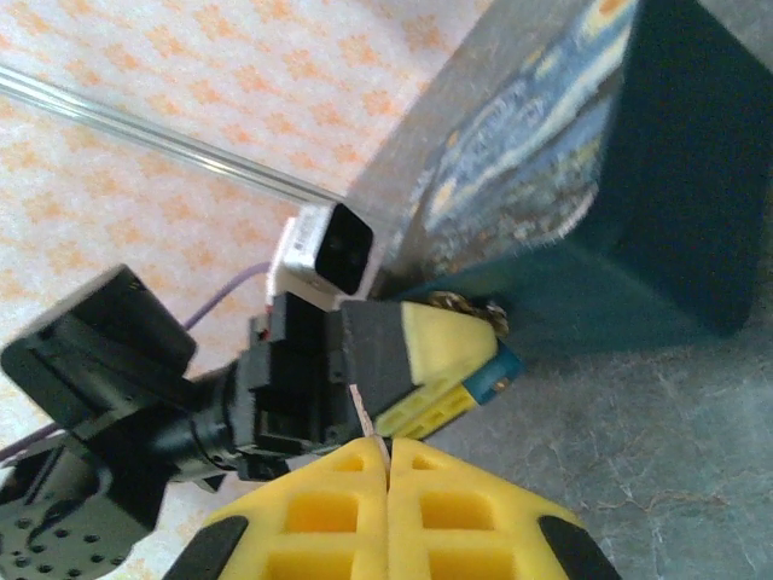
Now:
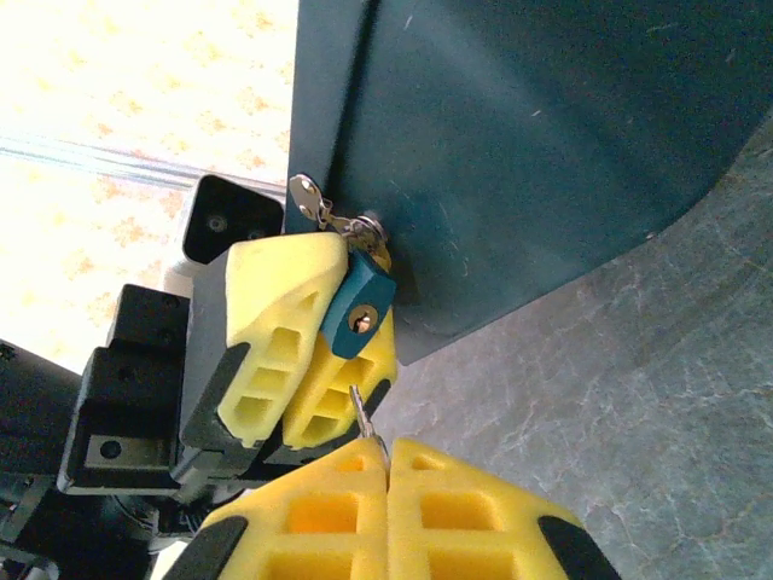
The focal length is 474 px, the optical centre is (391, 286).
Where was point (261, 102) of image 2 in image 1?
[258, 81]
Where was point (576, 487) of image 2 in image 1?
[523, 433]
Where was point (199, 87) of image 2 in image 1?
[200, 56]
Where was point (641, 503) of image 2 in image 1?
[571, 439]
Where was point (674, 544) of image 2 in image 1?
[591, 464]
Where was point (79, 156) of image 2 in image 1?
[57, 100]
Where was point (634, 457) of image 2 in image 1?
[570, 408]
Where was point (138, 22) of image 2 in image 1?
out of view
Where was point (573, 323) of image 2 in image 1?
hidden
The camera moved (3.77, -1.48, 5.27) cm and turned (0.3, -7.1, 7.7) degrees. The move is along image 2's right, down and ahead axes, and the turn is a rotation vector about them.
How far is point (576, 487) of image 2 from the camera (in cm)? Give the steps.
In image 1: (523, 433)
Lens distortion: small
Without the rotation = (523, 433) rotated by (-0.3, 7.1, -7.7) degrees = (609, 419)
Disparity in y = 419 - 487 = -68 px
Pixels from centre = 419 - 286 = 133 px
Depth = (focal length * move down - pixels from centre * move ahead) / disparity = (474 * (-1.48) - 133 * 5.27) / (-68) = (-701.52 - 700.91) / (-68) = -1402.43 / (-68) = 20.6 cm
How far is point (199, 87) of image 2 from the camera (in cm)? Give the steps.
In image 1: (200, 56)
Lens distortion: small
Without the rotation = (200, 56) rotated by (-0.3, 7.1, -7.7) degrees = (238, 92)
Disparity in x = 238 - 199 = 39 px
Pixels from centre = 238 - 391 = -153 px
Depth = (focal length * move right - pixels from centre * move ahead) / disparity = (474 * 3.77 - (-153) * 5.27) / 39 = (1786.98 - (-806.31)) / 39 = 2593.29 / 39 = 66.5 cm
